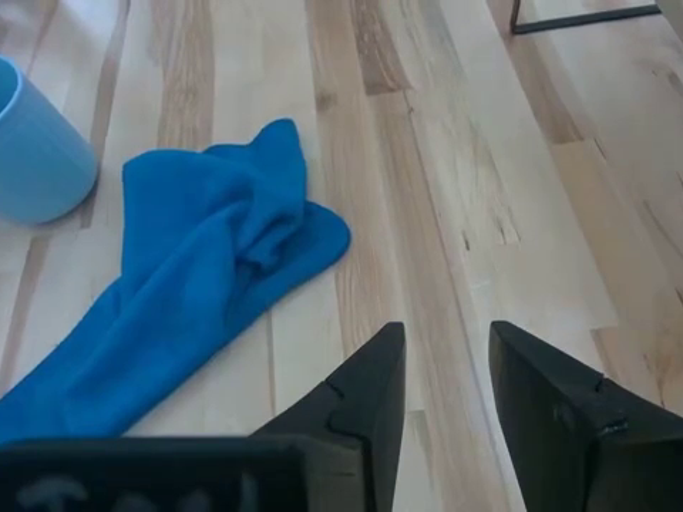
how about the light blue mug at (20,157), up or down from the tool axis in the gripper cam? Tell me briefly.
Up, as the camera sees it.
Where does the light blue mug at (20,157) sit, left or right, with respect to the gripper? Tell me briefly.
Hmm, left.
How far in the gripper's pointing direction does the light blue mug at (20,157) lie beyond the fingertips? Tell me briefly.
Around 0.203 meters forward.
